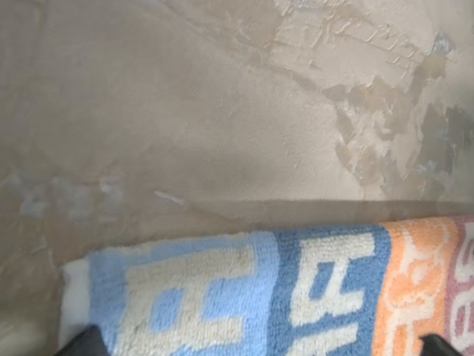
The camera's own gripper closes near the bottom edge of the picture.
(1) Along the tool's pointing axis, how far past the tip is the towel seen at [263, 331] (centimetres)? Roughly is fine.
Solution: 2cm
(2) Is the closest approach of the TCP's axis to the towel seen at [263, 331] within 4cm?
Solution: yes
